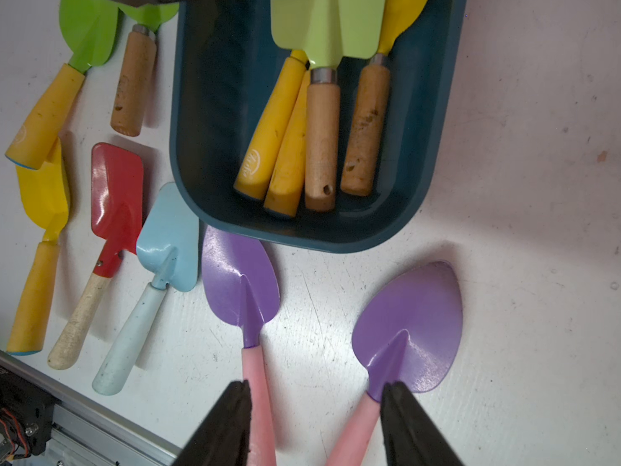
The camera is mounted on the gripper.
wrist camera vertical offset from the gripper's centerline to the lime-green shovel located at (149, 15)
14.2 cm up
In the direction the fingers point, how far is the lime-green shovel located at (149, 15) ahead of the jaws?
24.5 cm
For the next grasp on the purple-bladed shovel located at (241, 290), shift left or shift right?
left
Give me the side offset to the lime shovel located at (88, 14), measured from the fingertips.
22.6 cm left
Sideways distance, fingertips to the purple shovel located at (407, 334)?
6.2 cm right
The gripper needs to line up with the lime-green shovel located at (149, 15); what side-to-side move does that take?
15.8 cm left
how far in front of the tool tip is the purple-bladed shovel located at (241, 290), along the approach
14.1 cm
So how far away from us is the lime shovel located at (88, 14) in this picture?
26.8 cm
